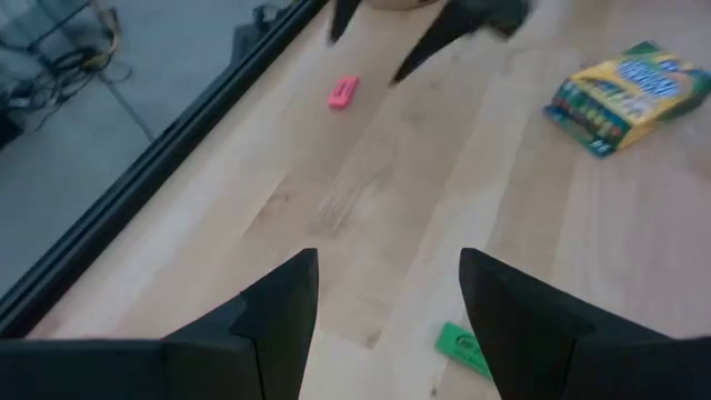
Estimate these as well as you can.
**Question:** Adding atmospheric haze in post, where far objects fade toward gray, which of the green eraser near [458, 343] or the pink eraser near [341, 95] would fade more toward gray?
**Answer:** the pink eraser

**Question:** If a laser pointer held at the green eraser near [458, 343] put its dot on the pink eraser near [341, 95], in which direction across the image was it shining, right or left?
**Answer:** left

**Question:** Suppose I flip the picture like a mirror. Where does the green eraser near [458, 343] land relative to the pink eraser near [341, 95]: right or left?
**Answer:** left

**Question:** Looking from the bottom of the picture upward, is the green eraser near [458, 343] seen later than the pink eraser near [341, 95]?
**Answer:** no

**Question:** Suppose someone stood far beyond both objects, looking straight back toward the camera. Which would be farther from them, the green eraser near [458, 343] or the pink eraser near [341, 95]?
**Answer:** the green eraser

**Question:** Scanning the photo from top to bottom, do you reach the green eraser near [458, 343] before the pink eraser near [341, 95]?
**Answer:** no

